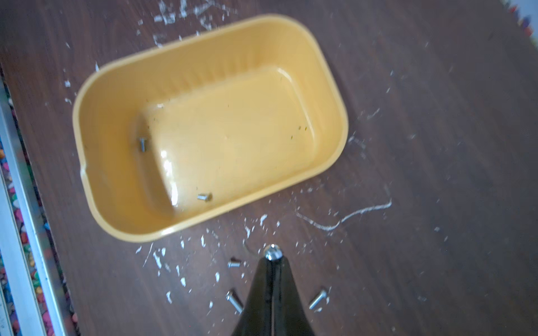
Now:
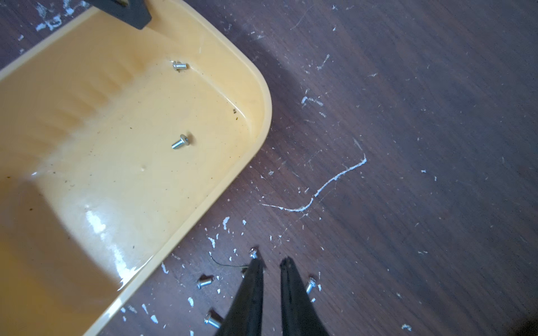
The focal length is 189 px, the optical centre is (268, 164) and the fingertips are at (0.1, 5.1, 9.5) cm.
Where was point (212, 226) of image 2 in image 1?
[251, 218]
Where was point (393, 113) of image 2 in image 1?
[422, 172]
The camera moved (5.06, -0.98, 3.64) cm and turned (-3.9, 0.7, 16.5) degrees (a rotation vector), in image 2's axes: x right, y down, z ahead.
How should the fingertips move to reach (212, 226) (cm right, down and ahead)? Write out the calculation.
In image 1: (251, 218)
Lens distortion: small
With the camera's turn undone = (251, 218) rotated by (3.9, -0.7, -16.5) degrees = (263, 207)
Parallax in x = 263 - 212 = 51 px
Pixels from centre = 263 - 268 = -5 px
Depth = (focal length · move right - pixels from centre · move ahead) / parallax = (189 · 5.06 - (-5) · 3.64) / 51 = (956.34 - (-18.2)) / 51 = 974.54 / 51 = 19.1 cm
Right of the camera ≈ -5.7 cm
Down from the camera ≈ 5.8 cm
Offset = (right, down, depth) - fingertips = (-5.7, 5.8, 19.1) - (0.1, 5.1, 9.5) = (-5.8, 0.7, 9.6) cm
If I closed now, would that point be between the fingertips? no
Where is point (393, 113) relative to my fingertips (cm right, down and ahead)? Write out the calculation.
In image 1: (422, 172)
Lens distortion: small
With the camera's turn undone = (422, 172) rotated by (3.9, -0.7, -16.5) degrees = (413, 116)
Parallax in x = 413 - 393 = 20 px
Pixels from centre = 413 - 268 = 145 px
Depth = (focal length · move right - pixels from centre · move ahead) / parallax = (189 · 5.06 - 145 · 3.64) / 20 = (956.34 - 527.8) / 20 = 428.54 / 20 = 21.4 cm
Right of the camera ≈ 14.2 cm
Down from the camera ≈ -5.4 cm
Offset = (right, down, depth) - fingertips = (14.2, -5.4, 21.4) - (0.1, 5.1, 9.5) = (14.1, -10.5, 11.9) cm
If I closed now, would that point be between the fingertips? no
